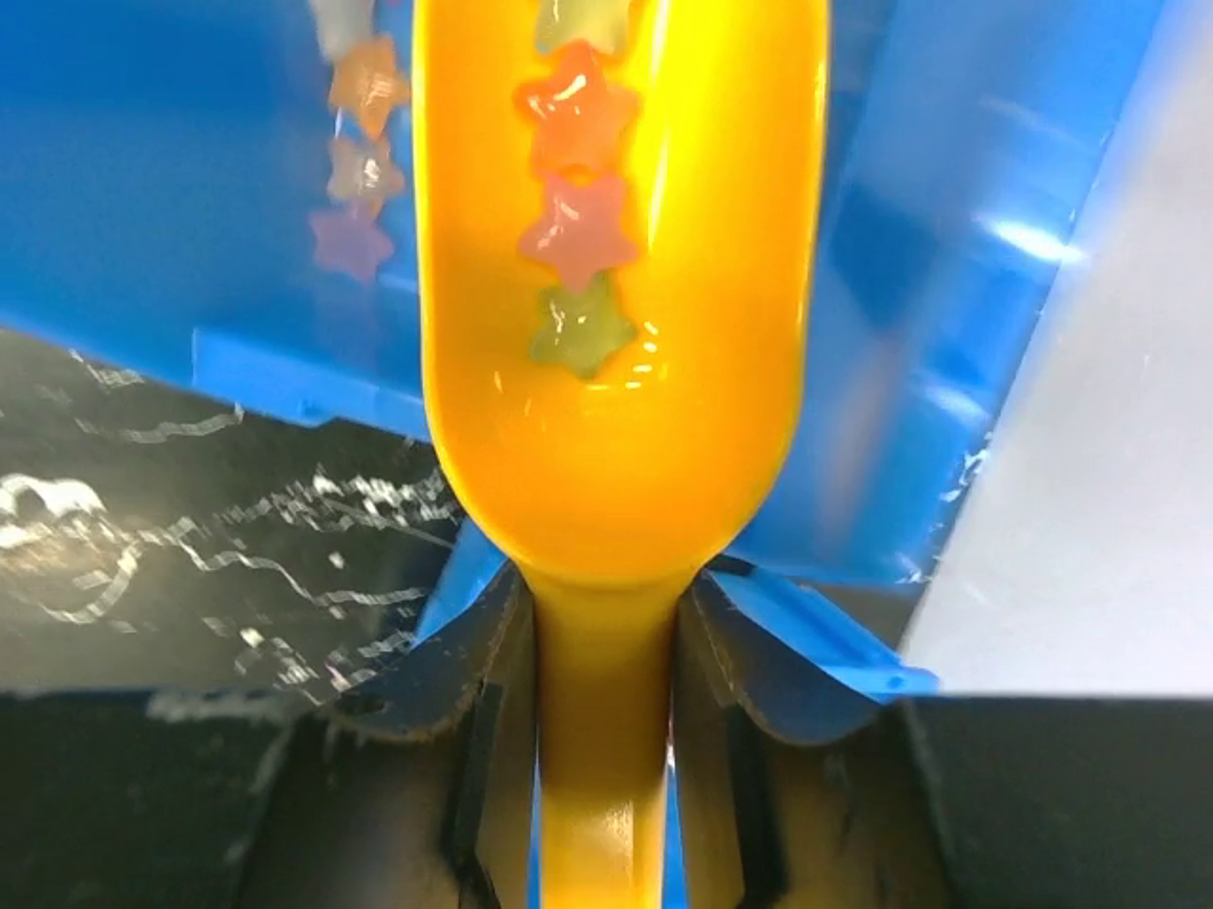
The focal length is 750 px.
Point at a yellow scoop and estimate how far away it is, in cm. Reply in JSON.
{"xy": [626, 417], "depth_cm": 12.3}
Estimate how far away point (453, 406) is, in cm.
12.0
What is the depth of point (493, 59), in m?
0.11
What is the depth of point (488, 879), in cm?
7.2
